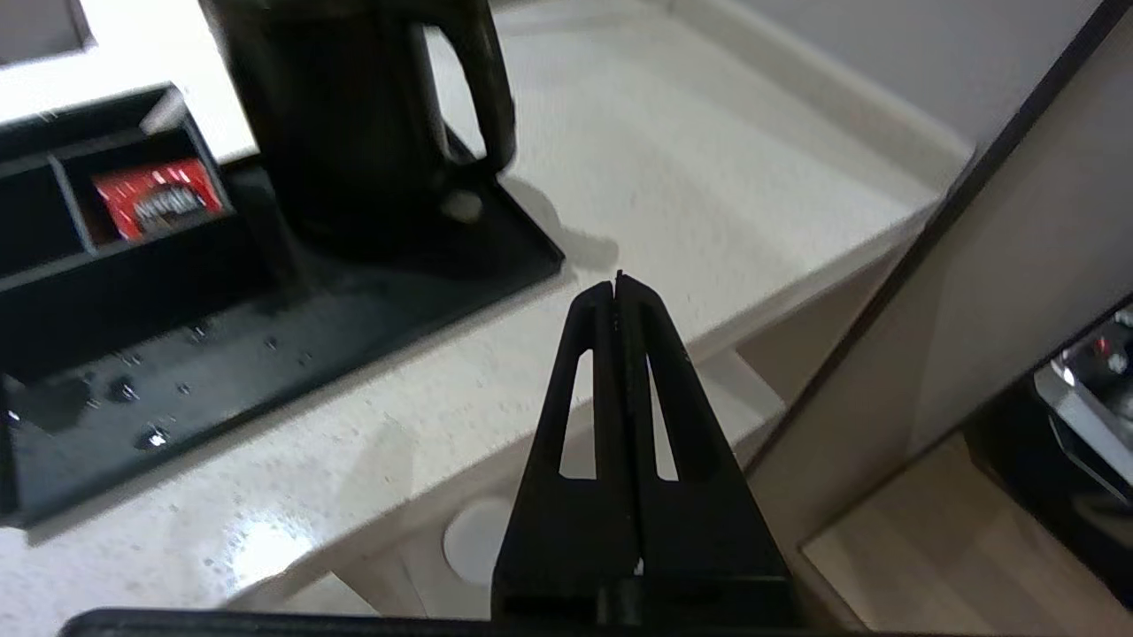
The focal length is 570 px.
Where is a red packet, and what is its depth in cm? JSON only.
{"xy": [159, 195], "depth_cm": 38.1}
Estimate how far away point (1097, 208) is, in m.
0.43
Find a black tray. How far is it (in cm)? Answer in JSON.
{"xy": [285, 312], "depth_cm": 38.5}
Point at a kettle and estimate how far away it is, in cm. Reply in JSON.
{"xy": [324, 56], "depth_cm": 30.8}
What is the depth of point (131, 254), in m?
0.33
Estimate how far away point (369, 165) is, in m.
0.36
